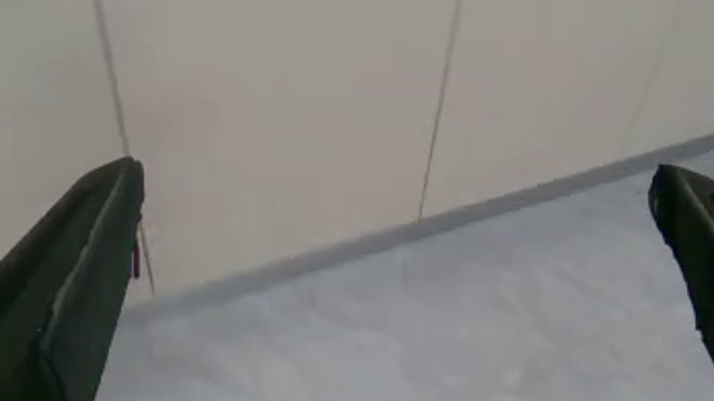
Which has more distance from the camera: the spot at pixel [200, 229] or the spot at pixel [389, 253]?
spot at pixel [389, 253]
For this image, is the spot at pixel [542, 237] less than 70 centimeters away from the camera?
nope
Guess how far the spot at pixel [175, 288] is from the lens. Measure in centimeters. Number only.
95.6
is the spot at pixel [698, 391] more distant from the lens than the spot at pixel [344, 1]
yep
How far away does the spot at pixel [233, 19] sit from the point where this was shot, in centimeters? Number only.
71.0
What distance is there between the spot at pixel [389, 253] and the spot at pixel [200, 229], in centimeters? Number only.
34.8
